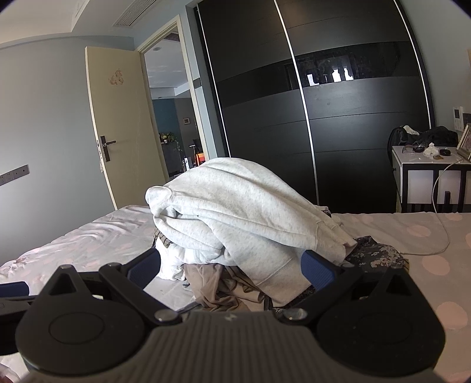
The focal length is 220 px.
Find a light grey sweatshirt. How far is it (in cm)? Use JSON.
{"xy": [235, 206], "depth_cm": 37.5}
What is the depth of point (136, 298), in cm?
6.3
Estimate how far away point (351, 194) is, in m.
1.429
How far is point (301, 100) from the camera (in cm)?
140.2
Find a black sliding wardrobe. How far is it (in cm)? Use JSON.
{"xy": [324, 118], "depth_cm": 135.5}
